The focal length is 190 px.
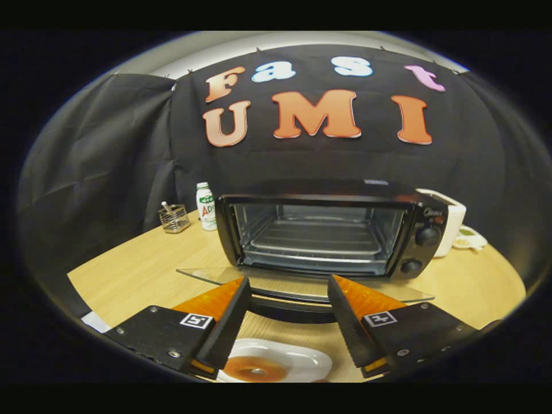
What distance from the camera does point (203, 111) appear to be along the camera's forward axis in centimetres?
75.9

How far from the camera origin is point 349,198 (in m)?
0.24

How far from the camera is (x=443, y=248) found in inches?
11.65

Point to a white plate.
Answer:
(307, 360)

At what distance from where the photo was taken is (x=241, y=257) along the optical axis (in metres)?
0.35

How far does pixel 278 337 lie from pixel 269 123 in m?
0.77

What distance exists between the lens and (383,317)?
70 mm

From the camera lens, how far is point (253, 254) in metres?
0.35

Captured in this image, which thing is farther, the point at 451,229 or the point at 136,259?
the point at 136,259

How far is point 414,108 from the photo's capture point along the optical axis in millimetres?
457

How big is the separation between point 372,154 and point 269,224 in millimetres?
482

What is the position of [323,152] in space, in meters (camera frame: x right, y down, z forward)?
(0.175, -0.240, 0.667)

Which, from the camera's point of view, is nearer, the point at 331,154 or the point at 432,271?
the point at 432,271

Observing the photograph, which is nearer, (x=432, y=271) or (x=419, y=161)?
(x=432, y=271)

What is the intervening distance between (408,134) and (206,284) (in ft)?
2.66

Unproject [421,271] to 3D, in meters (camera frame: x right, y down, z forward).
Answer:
(0.230, 0.117, 0.216)

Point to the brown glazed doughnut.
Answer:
(255, 369)

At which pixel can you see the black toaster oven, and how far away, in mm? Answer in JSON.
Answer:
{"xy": [327, 233], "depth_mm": 394}

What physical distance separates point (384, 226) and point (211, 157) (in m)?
0.81

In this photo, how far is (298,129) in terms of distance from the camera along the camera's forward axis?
0.66 meters
